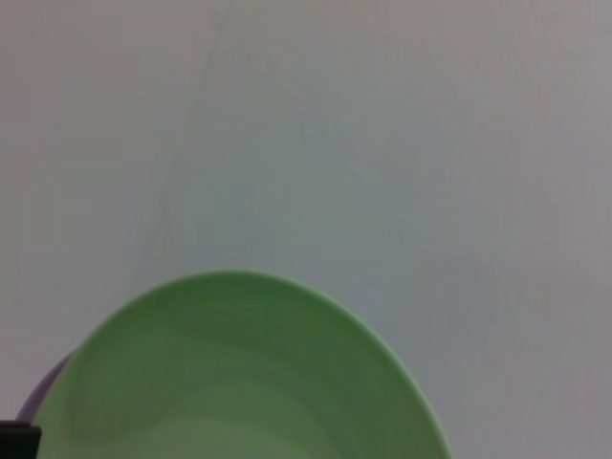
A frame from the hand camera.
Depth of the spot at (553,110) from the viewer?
Looks like 54.7 cm.

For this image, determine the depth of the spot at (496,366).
Approximately 52.5 cm.

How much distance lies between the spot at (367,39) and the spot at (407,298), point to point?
Straight line: 26.8 cm.

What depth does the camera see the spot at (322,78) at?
The depth is 60.3 cm.

